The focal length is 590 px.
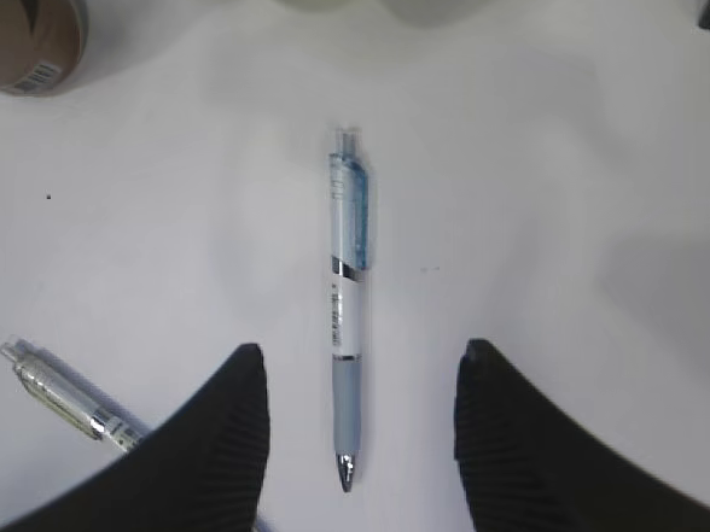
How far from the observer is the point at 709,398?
0.763 feet

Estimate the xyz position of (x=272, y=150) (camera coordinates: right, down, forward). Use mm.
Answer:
(-36, -51, 258)

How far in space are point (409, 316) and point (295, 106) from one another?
0.340ft

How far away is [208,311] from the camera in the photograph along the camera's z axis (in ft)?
0.872

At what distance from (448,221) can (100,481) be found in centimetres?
19.1

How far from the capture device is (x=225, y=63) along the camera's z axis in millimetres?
260

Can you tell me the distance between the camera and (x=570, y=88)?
237mm

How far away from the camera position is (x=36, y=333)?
0.920ft

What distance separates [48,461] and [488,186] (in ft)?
0.769

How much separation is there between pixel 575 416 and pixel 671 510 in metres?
0.187

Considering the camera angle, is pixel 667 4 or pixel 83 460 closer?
pixel 667 4

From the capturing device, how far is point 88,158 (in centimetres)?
27.3

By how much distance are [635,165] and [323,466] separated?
0.588 feet

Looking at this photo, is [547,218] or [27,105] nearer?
[547,218]

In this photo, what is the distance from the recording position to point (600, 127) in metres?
0.236

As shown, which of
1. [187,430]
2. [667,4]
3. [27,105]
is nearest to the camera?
[187,430]

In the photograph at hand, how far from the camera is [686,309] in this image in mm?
233

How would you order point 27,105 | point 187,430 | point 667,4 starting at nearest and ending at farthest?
point 187,430 → point 667,4 → point 27,105

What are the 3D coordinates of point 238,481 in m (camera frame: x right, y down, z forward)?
(-0.019, 0.034, 0.098)

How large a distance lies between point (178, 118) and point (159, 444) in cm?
21.0

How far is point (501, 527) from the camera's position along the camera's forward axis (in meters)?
0.094

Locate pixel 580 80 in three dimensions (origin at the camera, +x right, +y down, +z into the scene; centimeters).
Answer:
(9.1, -7.5, 23.6)

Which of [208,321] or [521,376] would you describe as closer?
[521,376]
